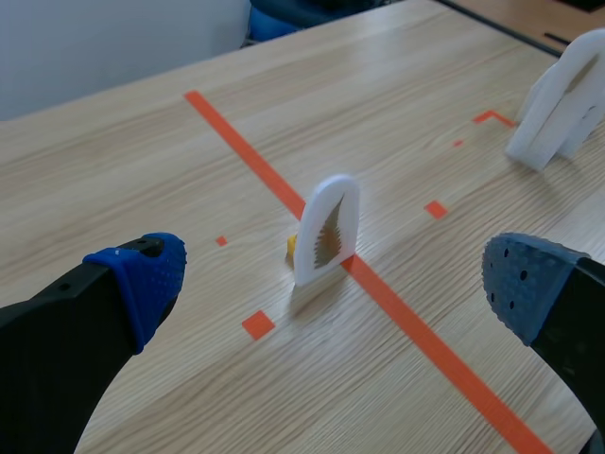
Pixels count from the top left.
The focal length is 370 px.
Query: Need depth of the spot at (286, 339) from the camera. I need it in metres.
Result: 0.292m
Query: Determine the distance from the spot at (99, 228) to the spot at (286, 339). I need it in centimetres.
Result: 20.6cm
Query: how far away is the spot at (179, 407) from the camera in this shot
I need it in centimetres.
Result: 25.8cm
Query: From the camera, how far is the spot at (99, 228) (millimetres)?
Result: 346mm
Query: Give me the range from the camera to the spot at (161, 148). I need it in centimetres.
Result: 41.7cm
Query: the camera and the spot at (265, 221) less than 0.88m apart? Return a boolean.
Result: True
